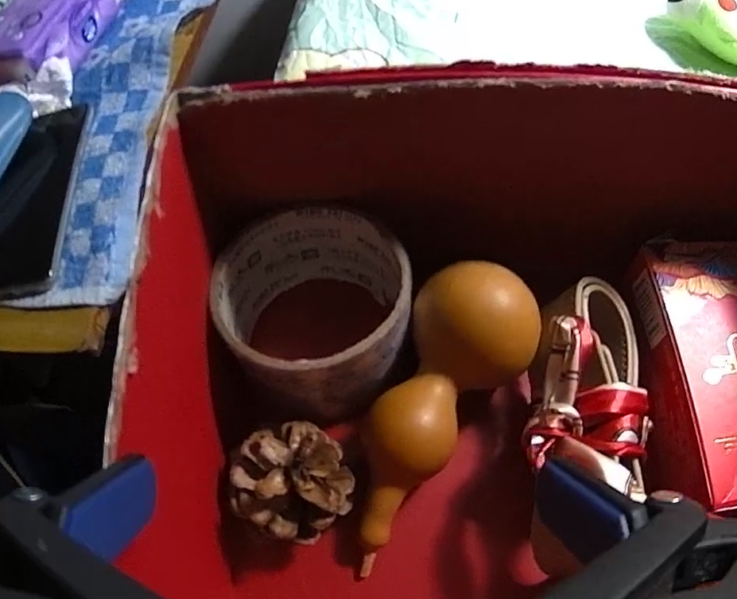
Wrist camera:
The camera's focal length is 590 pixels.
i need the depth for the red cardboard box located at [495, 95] 0.203 metres.
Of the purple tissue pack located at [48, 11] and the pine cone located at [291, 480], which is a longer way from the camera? The purple tissue pack.
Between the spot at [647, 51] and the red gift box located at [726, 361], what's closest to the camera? The red gift box located at [726, 361].
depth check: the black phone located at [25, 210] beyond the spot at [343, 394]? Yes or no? Yes.
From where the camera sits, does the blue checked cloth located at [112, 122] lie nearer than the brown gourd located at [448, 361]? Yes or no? No.
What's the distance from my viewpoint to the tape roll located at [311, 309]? 0.296 metres.
